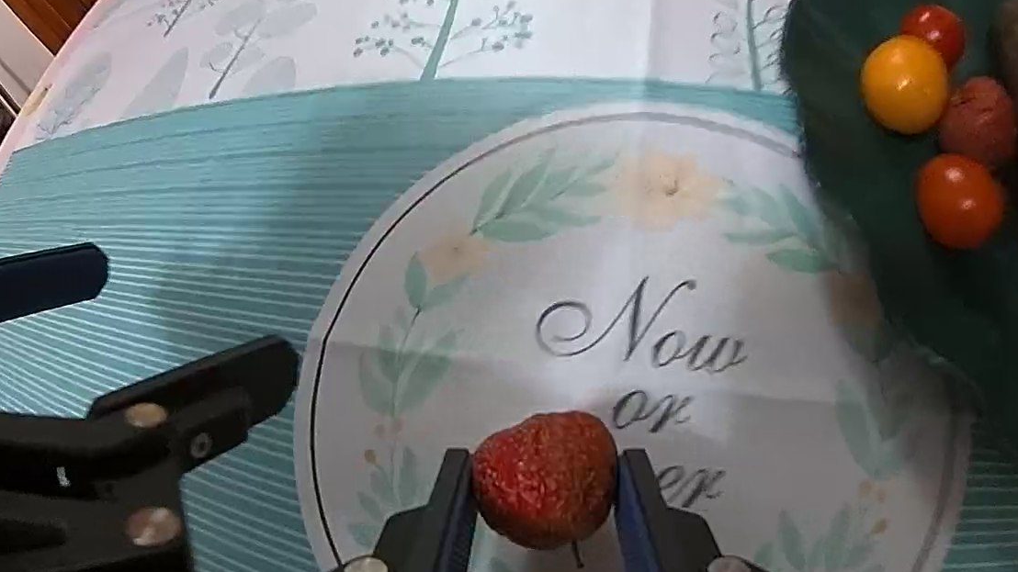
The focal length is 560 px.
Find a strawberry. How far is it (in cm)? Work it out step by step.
Location: (539, 476)
Edge pixels: (544, 414), (544, 548)
Apparent size = 548 - 414 = 134 px
Physical size ≈ 2.7 cm
Depth = focal length * physical size / apparent size = 560 * 2.7 / 134 = 11.3 cm
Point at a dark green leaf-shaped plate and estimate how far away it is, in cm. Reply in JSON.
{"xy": [978, 310], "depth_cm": 13.3}
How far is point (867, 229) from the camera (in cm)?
13.0
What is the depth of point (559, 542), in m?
0.10
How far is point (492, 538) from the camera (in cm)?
14.1
